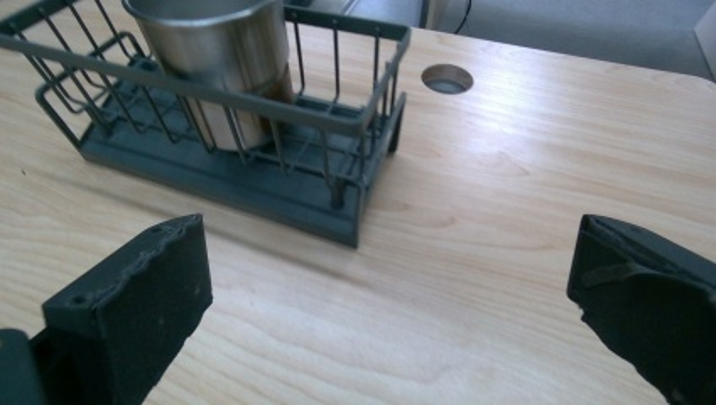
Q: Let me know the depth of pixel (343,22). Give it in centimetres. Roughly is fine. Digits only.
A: 22
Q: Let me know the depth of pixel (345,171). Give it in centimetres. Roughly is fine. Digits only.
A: 24
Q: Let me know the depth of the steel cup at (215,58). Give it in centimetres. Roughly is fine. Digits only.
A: 17
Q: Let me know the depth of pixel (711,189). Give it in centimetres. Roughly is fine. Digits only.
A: 27
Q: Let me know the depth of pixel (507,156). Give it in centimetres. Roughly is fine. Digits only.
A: 29
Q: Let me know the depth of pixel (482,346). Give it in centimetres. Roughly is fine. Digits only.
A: 20
